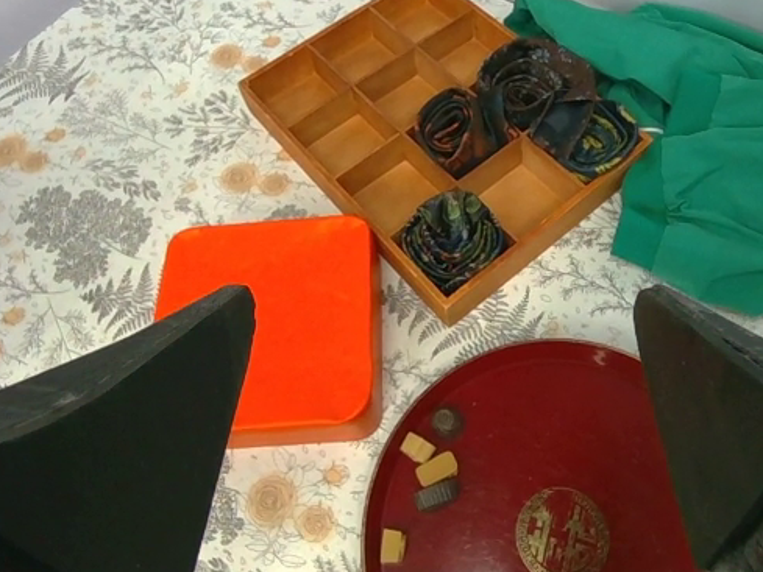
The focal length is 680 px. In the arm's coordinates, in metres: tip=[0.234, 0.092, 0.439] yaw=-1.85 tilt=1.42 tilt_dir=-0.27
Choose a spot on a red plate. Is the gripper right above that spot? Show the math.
Red plate: at (564, 515)
Spot straight below the gripper: (489, 529)
Offset right in the picture ≈ 0.058 m
Offset up in the picture ≈ 0.010 m
Picture right, in the arm's axes = (cos(yaw), sin(yaw)) = (cos(-1.85), sin(-1.85)) = (-0.276, -0.961)
Picture up, in the arm's axes = (-sin(yaw), cos(yaw)) = (0.961, -0.276)
Move = offset right · picture right + offset up · picture up = 0.058 · (-0.276, -0.961) + 0.010 · (0.961, -0.276) = (-0.006, -0.058) m
Goal = tip + move = (0.234, 0.092) + (-0.006, -0.058) = (0.228, 0.034) m
Length of the move = √((-0.006)² + (-0.058)²) = 0.058 m
Lined up (within 0.02 m)? 0.058 ≥ 0.02, so no
